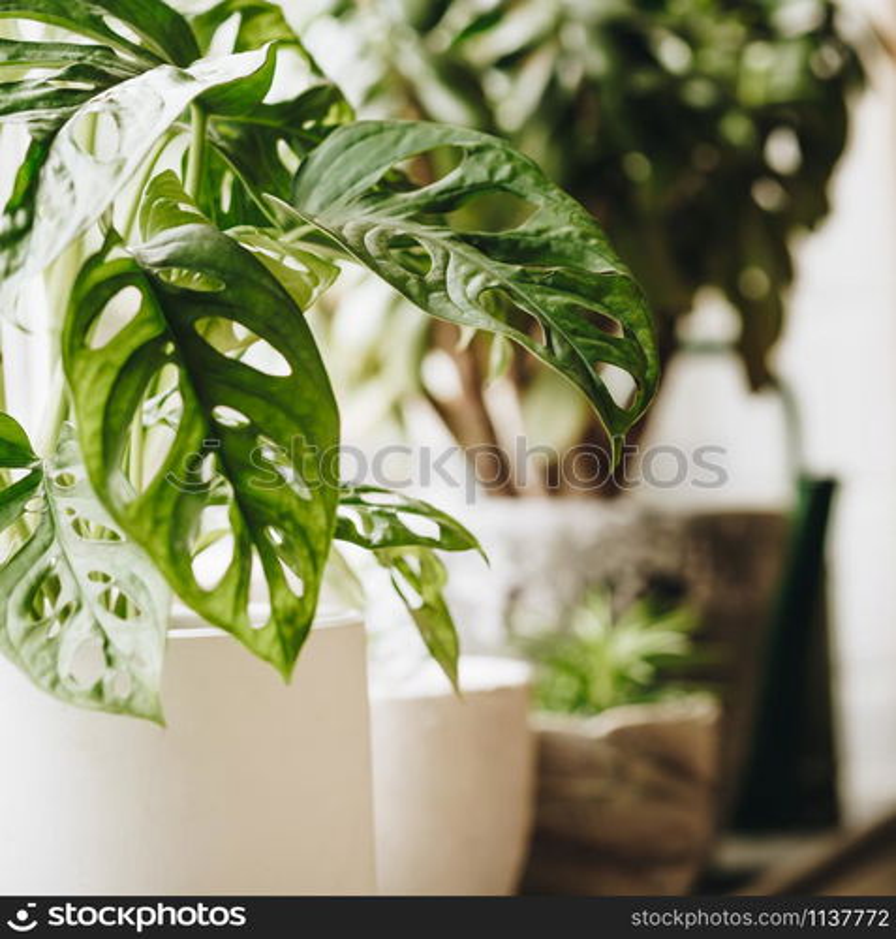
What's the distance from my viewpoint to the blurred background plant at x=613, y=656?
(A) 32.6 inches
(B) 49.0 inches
B

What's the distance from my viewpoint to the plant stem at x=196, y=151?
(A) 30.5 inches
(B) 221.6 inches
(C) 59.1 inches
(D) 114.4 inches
A

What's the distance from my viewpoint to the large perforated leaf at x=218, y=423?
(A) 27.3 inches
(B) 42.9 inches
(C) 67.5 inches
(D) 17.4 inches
A

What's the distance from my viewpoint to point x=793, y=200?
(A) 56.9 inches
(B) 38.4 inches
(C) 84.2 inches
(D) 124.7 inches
A

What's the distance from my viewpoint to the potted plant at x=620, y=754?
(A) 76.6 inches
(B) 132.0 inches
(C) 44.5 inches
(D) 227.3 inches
C

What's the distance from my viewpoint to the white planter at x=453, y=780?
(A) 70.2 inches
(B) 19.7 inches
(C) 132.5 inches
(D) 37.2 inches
D

